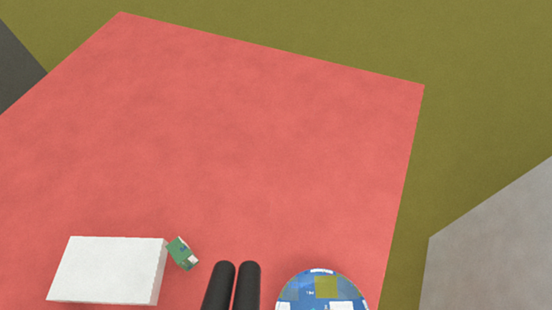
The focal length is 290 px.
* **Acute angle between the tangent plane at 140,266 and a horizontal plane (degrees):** 0 degrees
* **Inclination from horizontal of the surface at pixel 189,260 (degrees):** 89 degrees
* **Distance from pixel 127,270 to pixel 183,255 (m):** 0.101 m
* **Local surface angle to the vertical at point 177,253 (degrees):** 90 degrees
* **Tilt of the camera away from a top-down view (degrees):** 33 degrees
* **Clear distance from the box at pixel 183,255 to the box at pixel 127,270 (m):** 0.016 m
